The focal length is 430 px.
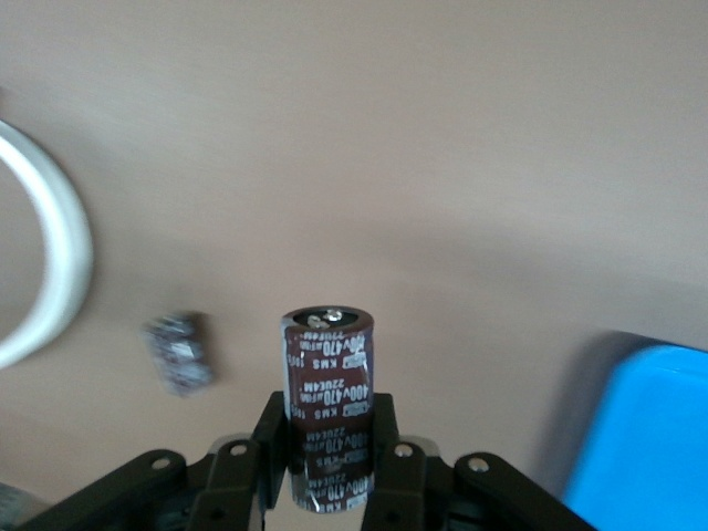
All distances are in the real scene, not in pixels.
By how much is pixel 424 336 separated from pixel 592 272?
129mm

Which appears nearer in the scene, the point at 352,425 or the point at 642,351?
the point at 352,425

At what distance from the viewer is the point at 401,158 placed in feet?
0.91

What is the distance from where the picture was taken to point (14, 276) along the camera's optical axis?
0.27m

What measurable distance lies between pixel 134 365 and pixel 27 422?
0.09 meters

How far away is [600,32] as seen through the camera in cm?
27.2

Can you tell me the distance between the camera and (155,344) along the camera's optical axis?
26.7 cm

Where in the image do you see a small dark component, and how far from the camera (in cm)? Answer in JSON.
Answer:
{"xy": [178, 352], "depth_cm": 26.7}

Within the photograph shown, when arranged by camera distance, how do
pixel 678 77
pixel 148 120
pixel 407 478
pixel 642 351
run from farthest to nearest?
pixel 642 351
pixel 678 77
pixel 148 120
pixel 407 478

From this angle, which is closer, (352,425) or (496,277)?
(352,425)

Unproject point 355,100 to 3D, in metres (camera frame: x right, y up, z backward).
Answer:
(-0.001, 0.107, -0.269)

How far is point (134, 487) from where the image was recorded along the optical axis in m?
0.10

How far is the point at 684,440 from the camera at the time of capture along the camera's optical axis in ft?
1.10

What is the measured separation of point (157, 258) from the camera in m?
0.28

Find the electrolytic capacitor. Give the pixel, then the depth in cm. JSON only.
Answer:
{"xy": [328, 405], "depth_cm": 13.2}

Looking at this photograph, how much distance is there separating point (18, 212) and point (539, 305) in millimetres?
351

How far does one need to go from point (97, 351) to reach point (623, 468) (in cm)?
40.1

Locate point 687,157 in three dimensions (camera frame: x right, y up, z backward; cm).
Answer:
(22.8, 7.8, -29.4)

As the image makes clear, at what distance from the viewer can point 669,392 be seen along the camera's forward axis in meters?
0.33
